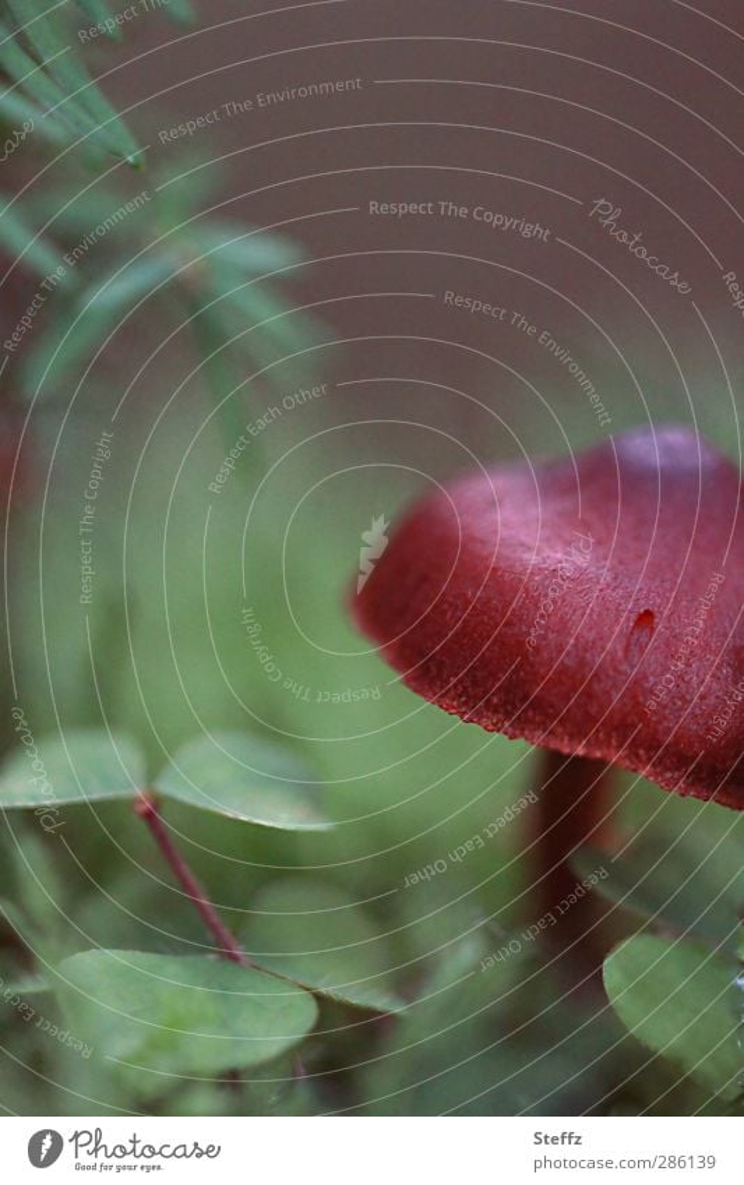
A grasp on the mushroom stem at (x=567, y=835) requires a jaw opening of about 0.5 cm.
The depth of the mushroom stem at (x=567, y=835) is 12.4 cm.
Measured from the camera, the green leaf at (x=182, y=1012) is 10.7 cm away.
